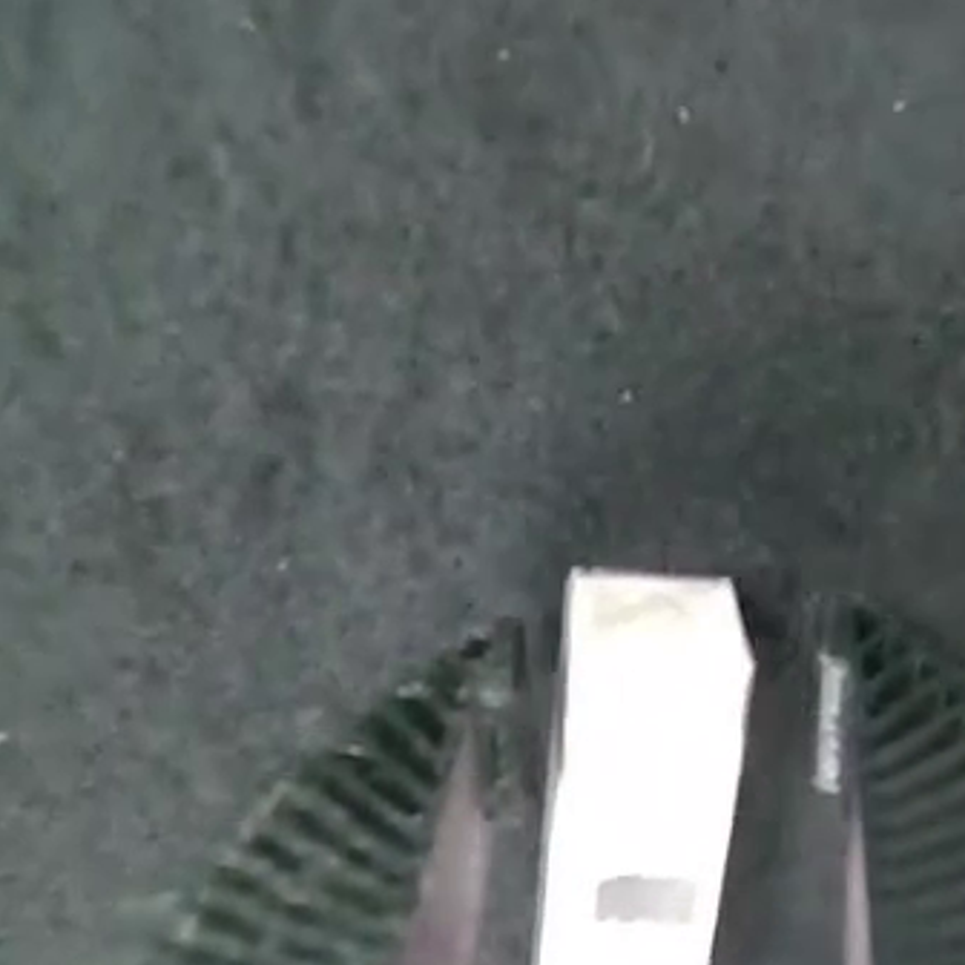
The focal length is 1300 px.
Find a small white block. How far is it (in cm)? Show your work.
Location: (639, 906)
Edges: (543, 863), (723, 880)
Span in the image = √((723 - 543)² + (880 - 863)²) = 181 px
True span ≈ 1.7 cm
Distance = focal length × true span / span in the image = 1300 × 1.7 / 181 = 12.2 cm
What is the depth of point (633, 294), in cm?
11.3
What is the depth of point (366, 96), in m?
0.106
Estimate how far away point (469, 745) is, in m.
0.113
